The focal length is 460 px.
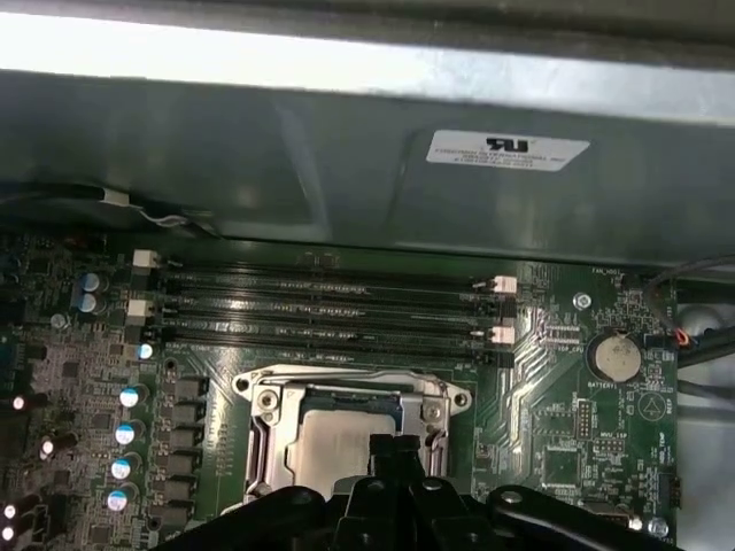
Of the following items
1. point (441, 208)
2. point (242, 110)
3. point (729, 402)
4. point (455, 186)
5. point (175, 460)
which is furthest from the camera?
point (729, 402)

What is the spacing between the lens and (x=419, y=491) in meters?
0.112

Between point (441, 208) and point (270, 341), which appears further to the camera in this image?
point (270, 341)

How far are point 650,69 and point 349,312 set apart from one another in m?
0.155

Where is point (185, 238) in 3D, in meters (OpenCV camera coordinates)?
(-0.079, -0.019, 0.201)

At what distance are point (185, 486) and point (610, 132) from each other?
19.2 centimetres

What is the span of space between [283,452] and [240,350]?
1.82 inches

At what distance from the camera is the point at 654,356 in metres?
0.200

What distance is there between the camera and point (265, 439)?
189 mm

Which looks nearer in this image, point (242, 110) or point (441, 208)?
point (242, 110)

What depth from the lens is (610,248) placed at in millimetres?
178

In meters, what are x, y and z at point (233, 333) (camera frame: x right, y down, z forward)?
(-0.057, 0.023, 0.197)

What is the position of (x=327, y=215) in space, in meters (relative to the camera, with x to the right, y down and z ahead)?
(-0.013, -0.023, 0.160)

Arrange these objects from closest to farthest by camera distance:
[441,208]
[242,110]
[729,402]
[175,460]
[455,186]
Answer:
[242,110] → [455,186] → [441,208] → [175,460] → [729,402]

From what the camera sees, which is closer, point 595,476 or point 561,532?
point 561,532

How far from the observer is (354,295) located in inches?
7.83

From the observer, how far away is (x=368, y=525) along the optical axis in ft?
0.306

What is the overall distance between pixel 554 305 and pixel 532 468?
7.1 cm

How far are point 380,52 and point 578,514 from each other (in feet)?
0.335

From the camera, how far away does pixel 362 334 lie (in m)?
0.198

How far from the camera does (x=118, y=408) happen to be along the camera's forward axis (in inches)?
7.62

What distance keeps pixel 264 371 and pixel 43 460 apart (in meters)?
0.100

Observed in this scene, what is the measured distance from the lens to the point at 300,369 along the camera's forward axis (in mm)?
196
